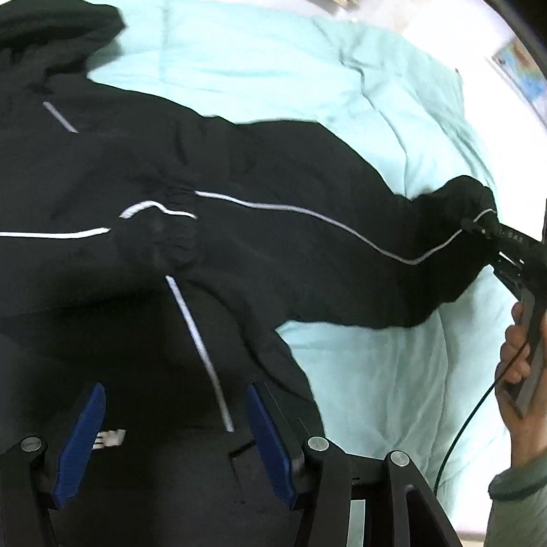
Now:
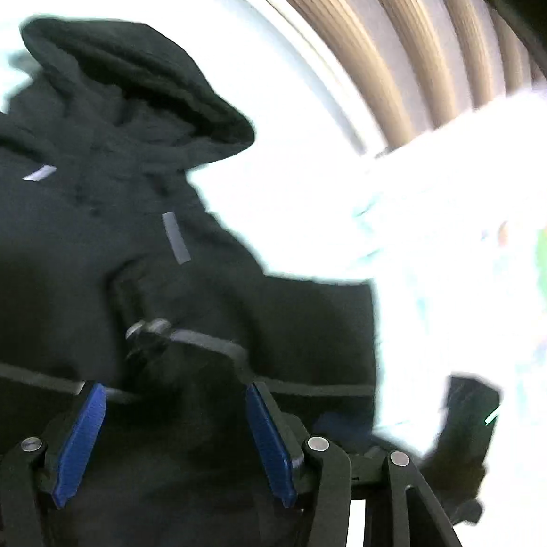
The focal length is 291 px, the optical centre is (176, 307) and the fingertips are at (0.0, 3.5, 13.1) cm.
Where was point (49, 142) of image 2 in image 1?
out of view
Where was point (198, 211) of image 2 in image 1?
[80, 87]
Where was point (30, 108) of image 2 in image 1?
out of view
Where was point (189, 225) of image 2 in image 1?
[71, 101]
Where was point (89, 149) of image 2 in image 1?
out of view
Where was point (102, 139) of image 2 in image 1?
out of view
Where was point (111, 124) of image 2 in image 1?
out of view
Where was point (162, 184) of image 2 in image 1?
[42, 85]
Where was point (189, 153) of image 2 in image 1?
[64, 54]
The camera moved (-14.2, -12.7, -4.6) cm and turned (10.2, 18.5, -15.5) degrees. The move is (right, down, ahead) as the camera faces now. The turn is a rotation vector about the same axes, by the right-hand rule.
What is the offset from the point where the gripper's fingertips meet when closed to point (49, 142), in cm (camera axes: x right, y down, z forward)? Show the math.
Match in image 1: out of view, so can't triangulate
Estimated depth ≈ 20.1 cm
Right of the camera ≈ -10.8 cm
Down from the camera ≈ -14.0 cm
From the fingertips = (right, down, depth) − fingertips = (-10.8, -14.0, 20.1) − (0.0, 3.5, 13.1) = (-10.8, -17.5, 7.0) cm
Would the fingertips close on that exact spot? no
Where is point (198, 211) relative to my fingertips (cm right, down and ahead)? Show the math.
Match in image 1: (80, 87)
Lens distortion: significant, but it mostly cancels in the depth
Corrected for the turn = (80, 87) rotated by (-10.2, -18.5, 15.5) degrees = (42, 108)
Shift in x = 42 − 198 = -156 px
Pixels from centre = 42 − 176 = -134 px
Depth = (focal length × move right − pixels from centre × move ahead) ÷ shift = (291 × (-14.2) − (-134) × (-4.6)) ÷ (-156) = (-4132.2 − 616.4) ÷ (-156) = -4748.6 ÷ (-156) = 30.4 cm
Right of the camera ≈ 2.4 cm
Down from the camera ≈ -10.4 cm
From the fingertips = (right, down, depth) − fingertips = (2.4, -10.4, 30.4) − (0.0, 3.5, 13.1) = (2.4, -13.9, 17.3) cm
Would the fingertips close on that exact spot? no
